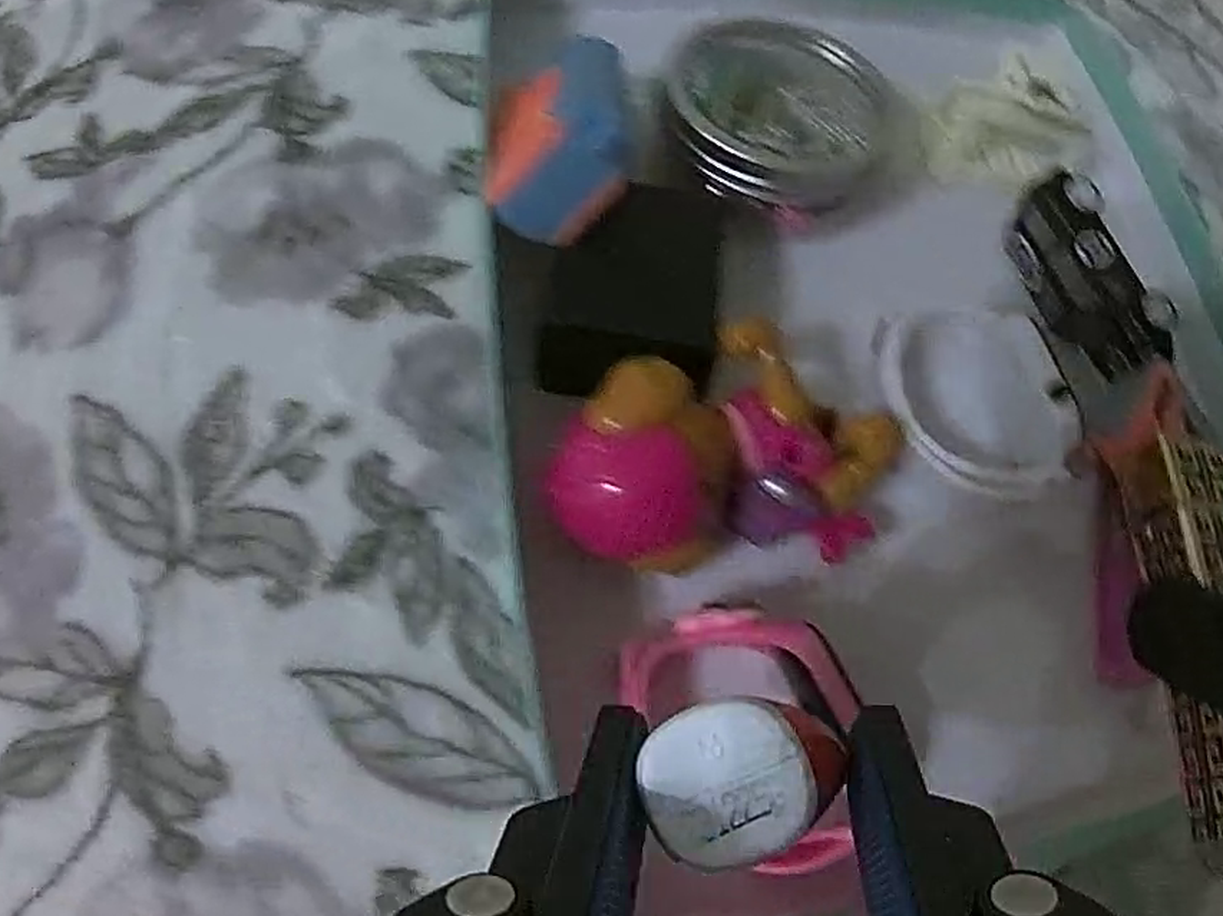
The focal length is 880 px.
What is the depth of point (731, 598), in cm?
20.9
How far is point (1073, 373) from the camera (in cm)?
26.1
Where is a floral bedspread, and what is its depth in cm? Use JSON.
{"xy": [62, 587], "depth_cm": 17.0}
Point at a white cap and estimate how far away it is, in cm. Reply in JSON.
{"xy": [723, 767], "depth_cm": 10.9}
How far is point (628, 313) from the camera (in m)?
0.196
